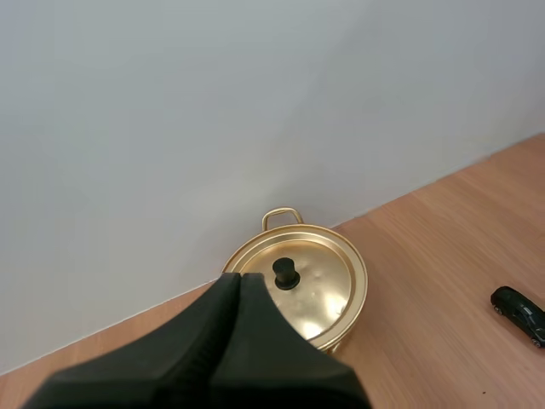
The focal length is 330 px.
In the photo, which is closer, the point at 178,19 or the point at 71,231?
the point at 178,19

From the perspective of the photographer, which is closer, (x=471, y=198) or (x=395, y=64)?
(x=395, y=64)

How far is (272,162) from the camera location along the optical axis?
0.407m

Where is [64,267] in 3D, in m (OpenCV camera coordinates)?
(-0.254, 0.076, 0.389)

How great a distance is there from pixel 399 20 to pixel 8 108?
391mm

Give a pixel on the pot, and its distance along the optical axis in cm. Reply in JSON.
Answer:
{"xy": [298, 285], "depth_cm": 35.5}

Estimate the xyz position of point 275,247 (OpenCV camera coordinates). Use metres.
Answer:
(-0.004, 0.054, 0.413)

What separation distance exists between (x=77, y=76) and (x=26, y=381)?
404 millimetres

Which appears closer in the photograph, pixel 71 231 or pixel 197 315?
pixel 197 315

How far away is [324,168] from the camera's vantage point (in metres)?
0.441

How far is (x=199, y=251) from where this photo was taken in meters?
0.449

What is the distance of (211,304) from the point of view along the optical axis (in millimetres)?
94

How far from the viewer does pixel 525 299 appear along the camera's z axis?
343 millimetres

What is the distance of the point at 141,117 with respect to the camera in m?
0.323

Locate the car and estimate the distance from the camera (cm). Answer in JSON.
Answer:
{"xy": [521, 313], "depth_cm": 33.5}

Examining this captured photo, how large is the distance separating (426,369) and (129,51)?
41.6 cm

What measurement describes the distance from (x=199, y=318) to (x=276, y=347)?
0.026m

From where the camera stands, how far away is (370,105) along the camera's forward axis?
41.0 cm

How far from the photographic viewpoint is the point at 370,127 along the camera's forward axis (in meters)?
0.429
